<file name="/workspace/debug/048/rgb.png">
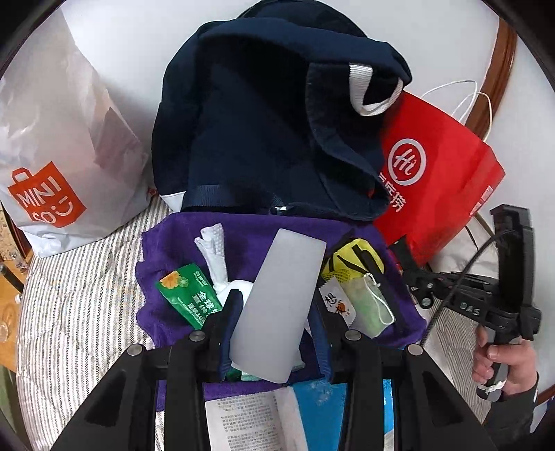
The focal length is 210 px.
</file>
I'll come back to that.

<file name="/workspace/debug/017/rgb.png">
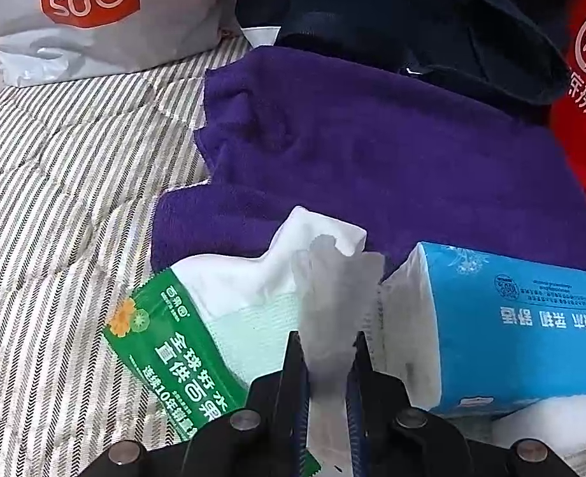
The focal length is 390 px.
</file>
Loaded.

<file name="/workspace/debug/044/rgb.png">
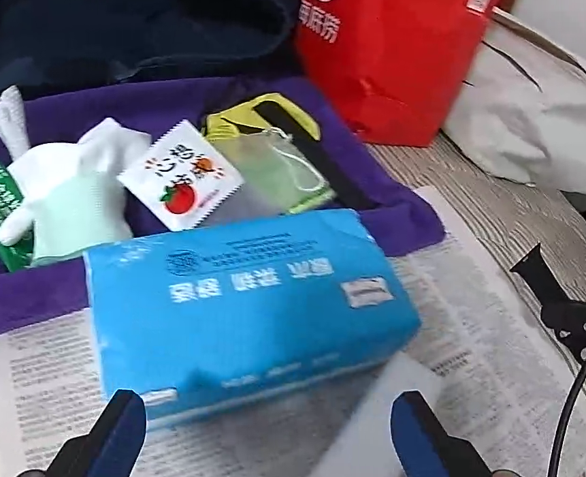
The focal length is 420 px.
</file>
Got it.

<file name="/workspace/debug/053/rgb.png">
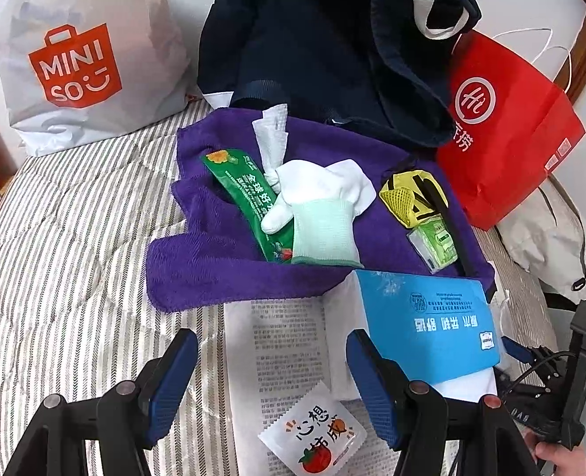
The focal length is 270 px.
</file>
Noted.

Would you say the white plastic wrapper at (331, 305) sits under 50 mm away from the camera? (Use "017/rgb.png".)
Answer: no
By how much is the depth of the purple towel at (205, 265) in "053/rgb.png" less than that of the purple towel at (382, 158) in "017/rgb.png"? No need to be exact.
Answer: 137 mm
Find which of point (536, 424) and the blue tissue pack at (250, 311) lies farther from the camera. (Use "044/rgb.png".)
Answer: point (536, 424)
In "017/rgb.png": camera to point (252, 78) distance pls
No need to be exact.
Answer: ~283 mm
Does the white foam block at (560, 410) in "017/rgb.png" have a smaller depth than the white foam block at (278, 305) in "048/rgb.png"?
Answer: no
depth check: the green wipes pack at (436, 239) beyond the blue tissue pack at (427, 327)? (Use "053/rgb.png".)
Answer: yes
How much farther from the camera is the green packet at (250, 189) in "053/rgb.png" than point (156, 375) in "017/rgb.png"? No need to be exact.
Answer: 64 mm
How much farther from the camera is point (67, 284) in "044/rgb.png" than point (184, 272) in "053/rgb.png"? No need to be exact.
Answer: 41 mm
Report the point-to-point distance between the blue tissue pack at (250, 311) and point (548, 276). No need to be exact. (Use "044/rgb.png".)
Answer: ~209 mm
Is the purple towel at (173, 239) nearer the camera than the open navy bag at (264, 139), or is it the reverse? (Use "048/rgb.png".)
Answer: the purple towel
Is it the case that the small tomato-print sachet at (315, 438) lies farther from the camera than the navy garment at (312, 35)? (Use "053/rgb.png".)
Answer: no
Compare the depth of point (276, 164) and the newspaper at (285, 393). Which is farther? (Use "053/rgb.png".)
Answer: point (276, 164)
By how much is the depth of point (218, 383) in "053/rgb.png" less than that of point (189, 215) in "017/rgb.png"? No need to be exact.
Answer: 40 mm
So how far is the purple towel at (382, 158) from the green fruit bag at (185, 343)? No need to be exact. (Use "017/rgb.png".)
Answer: ~215 mm
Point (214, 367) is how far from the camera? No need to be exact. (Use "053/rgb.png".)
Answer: ~169 mm
